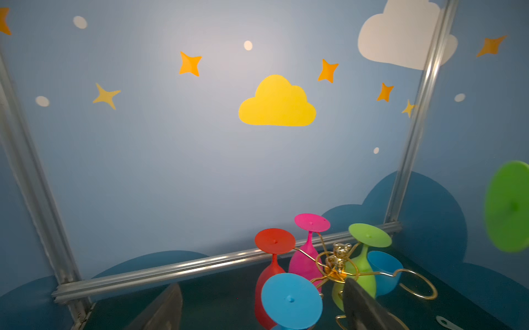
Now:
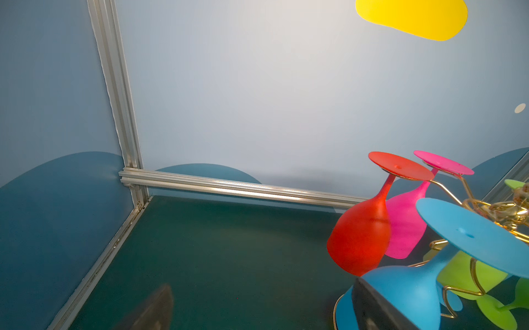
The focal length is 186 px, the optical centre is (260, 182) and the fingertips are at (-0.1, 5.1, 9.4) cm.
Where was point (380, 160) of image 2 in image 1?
[260, 240]
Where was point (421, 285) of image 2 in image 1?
out of view
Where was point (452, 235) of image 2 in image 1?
[273, 307]
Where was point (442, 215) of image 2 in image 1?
[278, 289]
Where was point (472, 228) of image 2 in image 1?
[296, 293]
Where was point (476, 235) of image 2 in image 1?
[296, 299]
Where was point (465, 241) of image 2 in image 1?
[282, 309]
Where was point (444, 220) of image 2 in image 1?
[276, 294]
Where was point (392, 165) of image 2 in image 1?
[270, 241]
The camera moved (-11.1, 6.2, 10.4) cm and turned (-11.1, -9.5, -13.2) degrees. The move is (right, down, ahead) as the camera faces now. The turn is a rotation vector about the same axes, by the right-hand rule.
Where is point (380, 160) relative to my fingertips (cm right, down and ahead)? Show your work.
Same point in image 1: (260, 240)
Lens distortion: small
Corrected for the turn = (260, 240) rotated by (11.1, 9.5, 13.2) degrees = (281, 205)
Disparity in x = 281 - 380 = -99 px
Pixels from centre = 281 - 260 = 21 px
Depth = (focal length * move right - pixels from centre * move ahead) / disparity = (186 * (-11.1) - 21 * 10.4) / (-99) = (-2064.6 - 218.4) / (-99) = -2283 / (-99) = 23.1 cm
Right of the camera = (x - centre x) * depth / focal length = (380 - 260) * 23.1 / 186 = 14.9 cm
Down from the camera = (y - centre y) * depth / focal length = (160 - 182) * 23.1 / 186 = -2.7 cm
Offset = (right, down, depth) - fingertips = (14.9, -2.7, 23.1) - (-0.1, 5.1, 9.4) = (15.0, -7.8, 13.7) cm
Between the fingers? no
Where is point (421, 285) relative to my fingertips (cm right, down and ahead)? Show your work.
Same point in image 1: out of view, so can't triangulate
Depth by eye ≈ 16.8 cm
Right of the camera ≈ 14.5 cm
Down from the camera ≈ 8.6 cm
Offset = (right, down, depth) - fingertips = (14.5, 8.6, 16.8) - (-0.1, 5.1, 9.4) = (14.6, 3.5, 7.4) cm
Between the fingers? no
